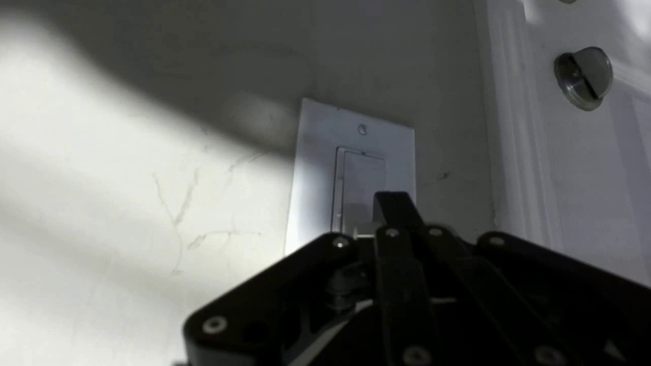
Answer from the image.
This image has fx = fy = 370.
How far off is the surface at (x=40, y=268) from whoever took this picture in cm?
In this image, the depth of the surface at (x=40, y=268) is roughly 15.6 cm.

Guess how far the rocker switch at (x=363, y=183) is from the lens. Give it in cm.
The estimated depth of the rocker switch at (x=363, y=183) from the camera is 22.5 cm.

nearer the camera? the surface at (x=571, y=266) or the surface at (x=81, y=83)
Of the surface at (x=571, y=266) and the surface at (x=81, y=83), the lower depth value goes to the surface at (x=571, y=266).

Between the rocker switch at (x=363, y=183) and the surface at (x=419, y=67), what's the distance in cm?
The distance of the rocker switch at (x=363, y=183) from the surface at (x=419, y=67) is about 10.9 cm.

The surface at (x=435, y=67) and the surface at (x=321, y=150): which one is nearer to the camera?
Of the two, the surface at (x=435, y=67) and the surface at (x=321, y=150), the one nearest the camera is the surface at (x=321, y=150).

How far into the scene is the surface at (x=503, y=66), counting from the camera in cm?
In this image, the depth of the surface at (x=503, y=66) is roughly 30.9 cm.

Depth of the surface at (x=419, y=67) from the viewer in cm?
The distance between the lens and the surface at (x=419, y=67) is 27.5 cm.

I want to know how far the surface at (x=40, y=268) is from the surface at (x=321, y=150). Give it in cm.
The 3D distance between the surface at (x=40, y=268) and the surface at (x=321, y=150) comes to 14.5 cm.

